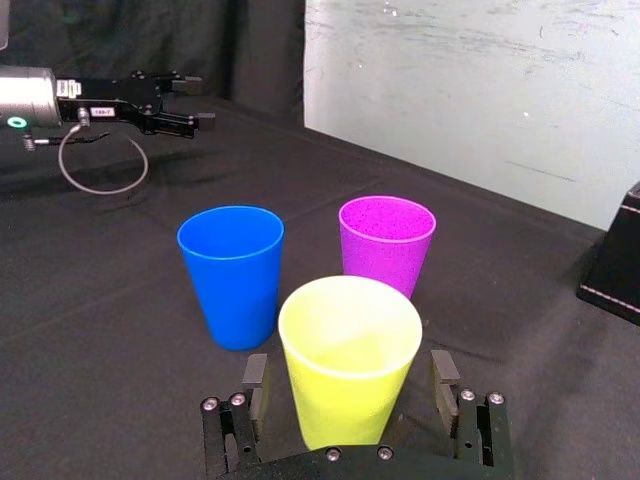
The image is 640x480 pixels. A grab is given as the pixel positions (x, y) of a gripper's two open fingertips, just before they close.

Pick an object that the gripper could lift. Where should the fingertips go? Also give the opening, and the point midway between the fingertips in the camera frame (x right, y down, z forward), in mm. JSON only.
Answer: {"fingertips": [[166, 277], [300, 262]], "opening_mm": 85, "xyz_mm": [-57, 15, 254]}

